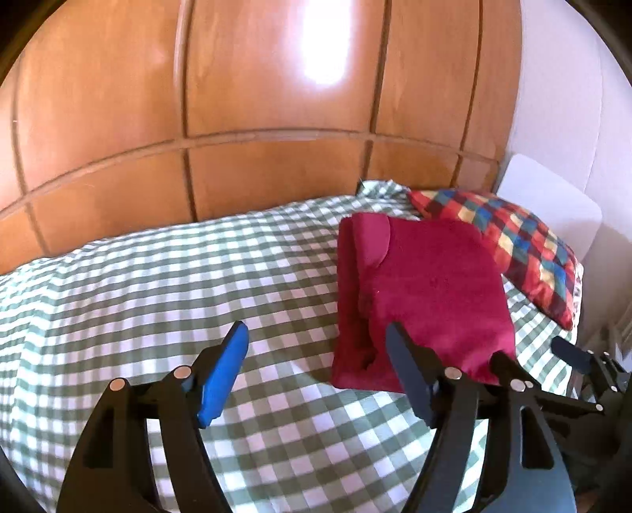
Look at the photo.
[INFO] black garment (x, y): not in the image
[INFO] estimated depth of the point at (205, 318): 23.9 centimeters
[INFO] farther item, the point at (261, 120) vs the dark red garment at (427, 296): the point at (261, 120)
